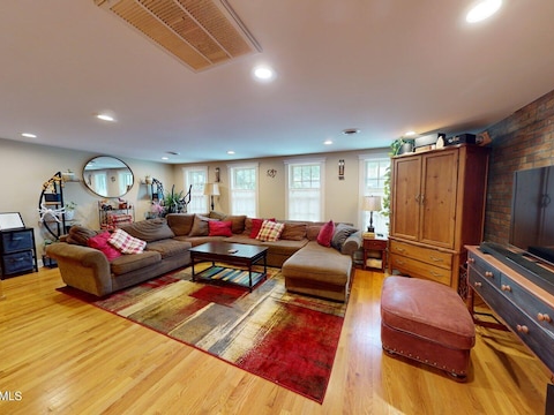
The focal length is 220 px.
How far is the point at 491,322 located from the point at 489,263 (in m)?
0.95

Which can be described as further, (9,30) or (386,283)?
(386,283)

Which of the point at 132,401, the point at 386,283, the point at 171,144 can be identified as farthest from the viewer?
the point at 171,144

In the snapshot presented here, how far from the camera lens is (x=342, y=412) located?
133 centimetres

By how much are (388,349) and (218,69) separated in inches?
99.0

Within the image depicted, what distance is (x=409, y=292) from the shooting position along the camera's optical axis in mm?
1840

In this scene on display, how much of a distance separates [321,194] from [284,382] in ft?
12.1

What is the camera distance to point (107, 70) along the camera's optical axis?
1.67 m

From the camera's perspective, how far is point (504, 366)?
5.14ft

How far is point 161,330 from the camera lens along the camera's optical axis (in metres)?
2.19

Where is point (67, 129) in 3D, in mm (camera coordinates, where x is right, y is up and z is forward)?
(-2820, 1064, 3194)

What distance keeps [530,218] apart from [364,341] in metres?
1.68

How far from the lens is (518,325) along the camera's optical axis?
48.5 inches

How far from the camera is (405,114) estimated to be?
7.71ft

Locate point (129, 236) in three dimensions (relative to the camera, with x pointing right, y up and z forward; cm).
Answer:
(-227, -46, 361)

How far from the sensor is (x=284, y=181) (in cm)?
516

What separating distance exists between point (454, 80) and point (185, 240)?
4536 millimetres

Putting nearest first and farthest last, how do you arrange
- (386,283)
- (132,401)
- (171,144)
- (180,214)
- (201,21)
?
(201,21) → (132,401) → (386,283) → (171,144) → (180,214)

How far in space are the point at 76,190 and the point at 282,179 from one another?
4.25 m

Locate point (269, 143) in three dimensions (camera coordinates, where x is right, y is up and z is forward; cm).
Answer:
(-9, 111, 381)

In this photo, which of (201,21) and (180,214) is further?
(180,214)

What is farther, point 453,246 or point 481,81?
point 453,246

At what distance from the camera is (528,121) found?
2019 mm
